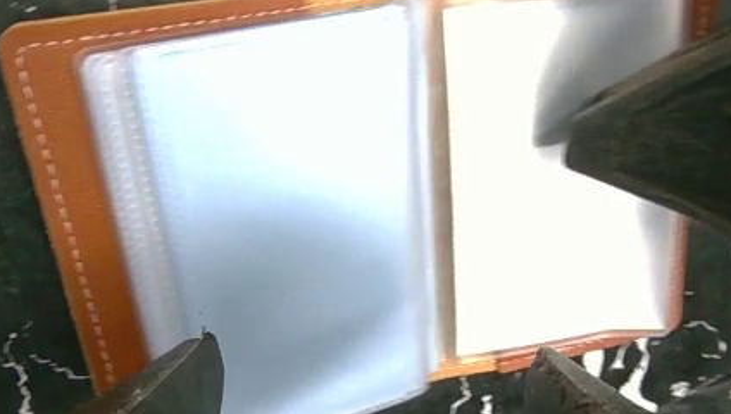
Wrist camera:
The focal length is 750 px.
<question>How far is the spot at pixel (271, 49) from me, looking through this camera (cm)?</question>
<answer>15.8 centimeters.</answer>
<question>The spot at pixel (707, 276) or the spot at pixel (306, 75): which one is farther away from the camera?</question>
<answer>The spot at pixel (707, 276).</answer>
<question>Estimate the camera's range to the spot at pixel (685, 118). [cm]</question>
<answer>14.2 centimeters.</answer>
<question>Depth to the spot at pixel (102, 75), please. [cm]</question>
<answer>14.9 centimeters.</answer>
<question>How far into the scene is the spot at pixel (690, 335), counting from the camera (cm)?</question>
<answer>23.4 centimeters.</answer>
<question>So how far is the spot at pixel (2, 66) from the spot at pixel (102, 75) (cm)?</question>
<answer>1.8 centimeters.</answer>
